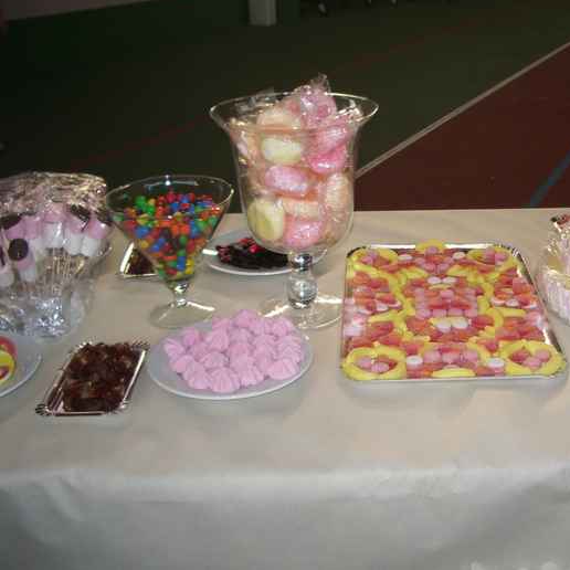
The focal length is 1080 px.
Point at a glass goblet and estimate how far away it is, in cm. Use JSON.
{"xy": [296, 186], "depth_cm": 137.3}
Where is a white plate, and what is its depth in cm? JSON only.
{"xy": [186, 390], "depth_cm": 128.9}
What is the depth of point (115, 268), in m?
1.63
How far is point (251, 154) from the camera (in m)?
1.38
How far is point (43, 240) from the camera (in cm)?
143.9
